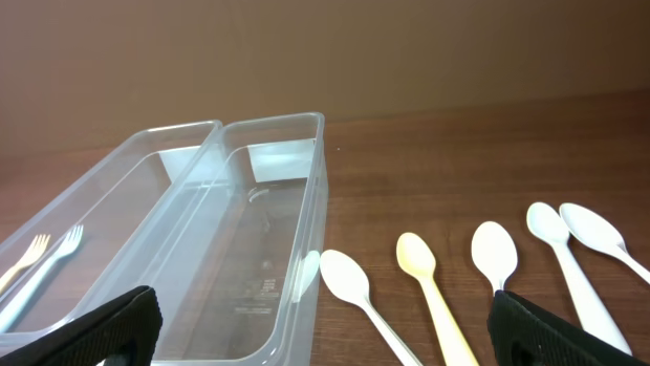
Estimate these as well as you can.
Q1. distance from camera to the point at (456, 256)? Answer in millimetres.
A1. 320

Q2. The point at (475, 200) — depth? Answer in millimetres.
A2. 380

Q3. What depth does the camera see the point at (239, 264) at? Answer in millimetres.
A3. 357

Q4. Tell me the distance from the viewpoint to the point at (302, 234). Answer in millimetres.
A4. 277

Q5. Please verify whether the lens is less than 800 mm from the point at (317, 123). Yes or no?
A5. Yes.

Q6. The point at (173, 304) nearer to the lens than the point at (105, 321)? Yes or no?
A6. No.

